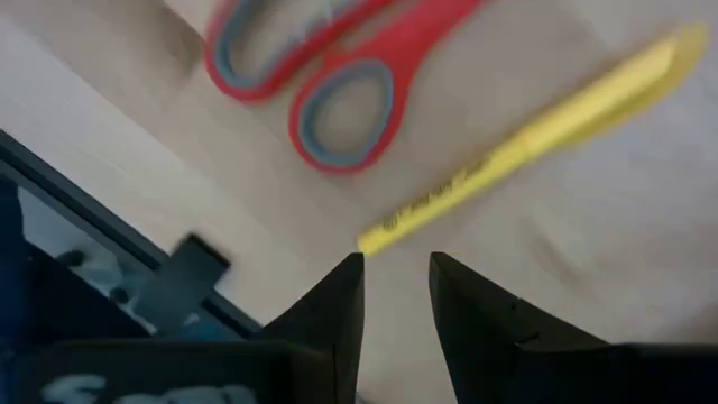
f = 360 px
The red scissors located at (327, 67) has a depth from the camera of 0.131 metres.
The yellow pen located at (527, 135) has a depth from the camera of 0.138 metres.
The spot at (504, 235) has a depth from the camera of 0.155 metres.
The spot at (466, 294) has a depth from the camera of 0.077 metres.
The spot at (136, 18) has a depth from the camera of 0.139 metres.
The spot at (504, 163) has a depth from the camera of 0.140 metres.
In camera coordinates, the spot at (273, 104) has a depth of 0.146 metres.
